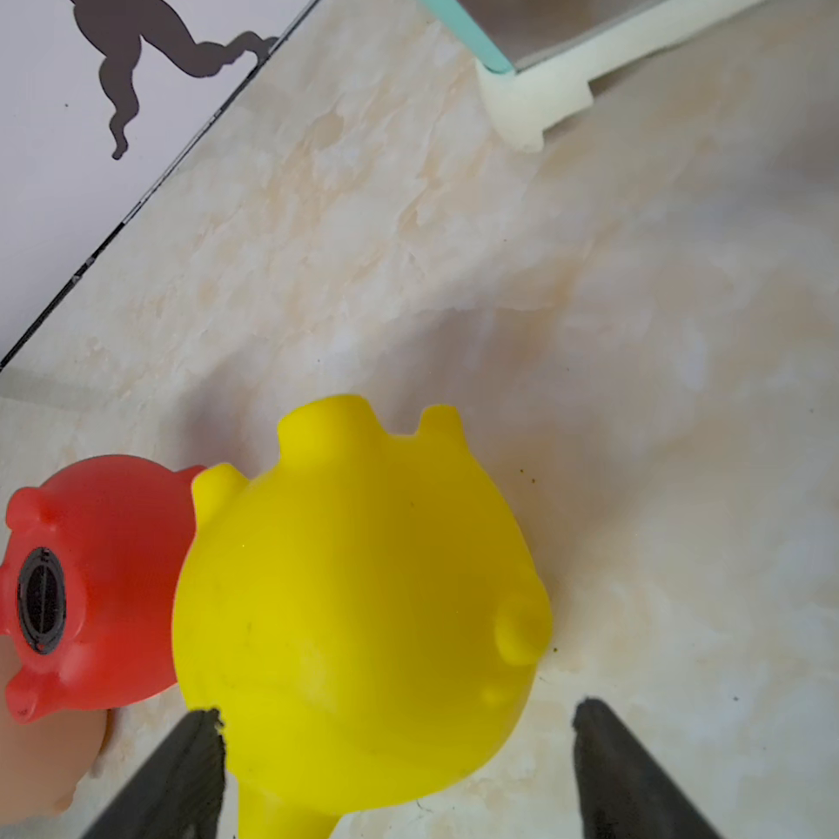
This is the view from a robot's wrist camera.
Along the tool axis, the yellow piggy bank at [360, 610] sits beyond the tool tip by 1.5 inches.
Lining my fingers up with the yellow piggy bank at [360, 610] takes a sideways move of 0.3 inches left.
